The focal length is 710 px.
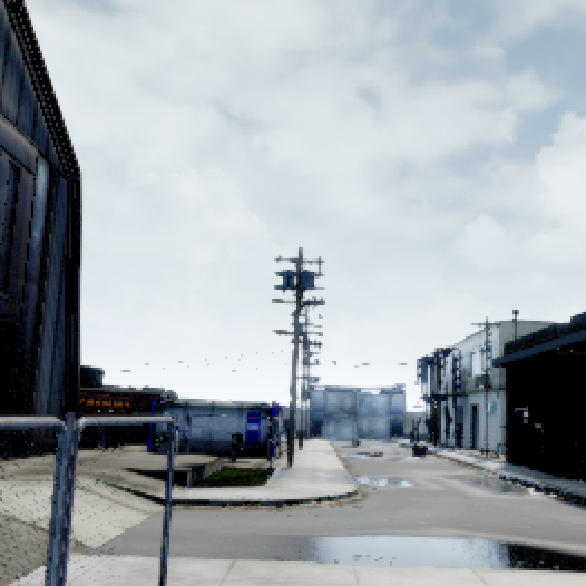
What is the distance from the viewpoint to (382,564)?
12049 millimetres

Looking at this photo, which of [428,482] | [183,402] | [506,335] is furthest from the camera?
[506,335]

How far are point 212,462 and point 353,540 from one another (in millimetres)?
13206

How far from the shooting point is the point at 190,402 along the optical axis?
40.2 metres

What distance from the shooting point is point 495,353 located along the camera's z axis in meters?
53.8

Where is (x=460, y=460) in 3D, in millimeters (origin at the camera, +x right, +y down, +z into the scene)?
(10428, 10429, 43391)

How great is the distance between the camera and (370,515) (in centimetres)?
1819

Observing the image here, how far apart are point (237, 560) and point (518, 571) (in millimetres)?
4385

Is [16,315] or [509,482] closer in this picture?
[16,315]

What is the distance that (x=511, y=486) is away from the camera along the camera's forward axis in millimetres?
28150

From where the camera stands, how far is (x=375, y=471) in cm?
3410

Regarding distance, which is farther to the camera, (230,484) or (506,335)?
(506,335)

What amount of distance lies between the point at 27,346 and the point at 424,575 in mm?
18629

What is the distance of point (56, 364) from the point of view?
28011 mm

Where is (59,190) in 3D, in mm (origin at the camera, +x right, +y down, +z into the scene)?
(-8814, -3826, 27670)

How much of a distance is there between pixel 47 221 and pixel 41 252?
1.16 metres

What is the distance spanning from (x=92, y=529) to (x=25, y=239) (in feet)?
43.1

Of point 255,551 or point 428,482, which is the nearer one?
point 255,551

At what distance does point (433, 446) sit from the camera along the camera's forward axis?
6534 cm

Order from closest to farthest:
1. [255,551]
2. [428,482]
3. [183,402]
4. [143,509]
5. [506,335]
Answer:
[255,551], [143,509], [428,482], [183,402], [506,335]

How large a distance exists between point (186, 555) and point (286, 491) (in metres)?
9.52

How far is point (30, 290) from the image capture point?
2519cm

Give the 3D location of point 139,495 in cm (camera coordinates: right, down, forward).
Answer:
(-397, 535, 1872)
